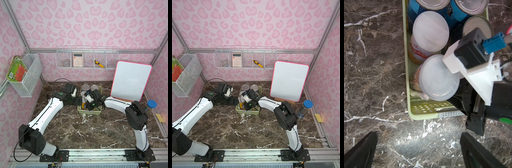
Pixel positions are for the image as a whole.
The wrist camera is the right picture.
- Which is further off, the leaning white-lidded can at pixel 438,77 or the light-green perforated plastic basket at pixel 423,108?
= light-green perforated plastic basket
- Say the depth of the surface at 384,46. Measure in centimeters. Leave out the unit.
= 25.4
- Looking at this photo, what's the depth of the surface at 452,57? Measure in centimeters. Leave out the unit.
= 12.5
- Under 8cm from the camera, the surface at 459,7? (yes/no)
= No.
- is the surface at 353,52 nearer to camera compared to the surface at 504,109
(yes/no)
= No.
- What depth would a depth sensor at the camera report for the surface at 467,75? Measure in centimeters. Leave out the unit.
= 12.8
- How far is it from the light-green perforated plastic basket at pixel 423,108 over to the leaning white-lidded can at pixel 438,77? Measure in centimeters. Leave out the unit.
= 11.9
